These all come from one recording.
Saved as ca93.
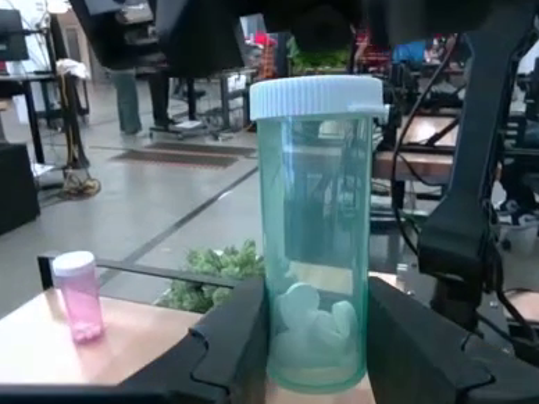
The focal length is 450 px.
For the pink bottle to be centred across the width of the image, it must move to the right.
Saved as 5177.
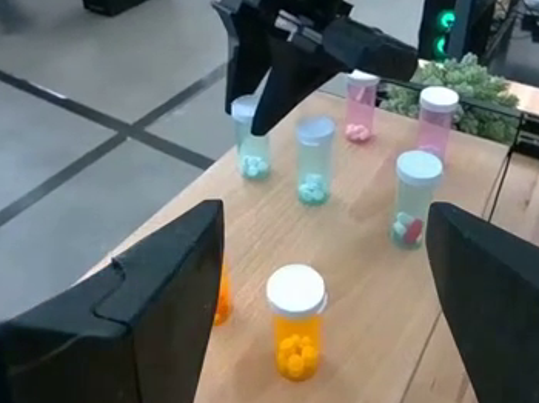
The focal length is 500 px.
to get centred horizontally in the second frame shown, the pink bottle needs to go left.
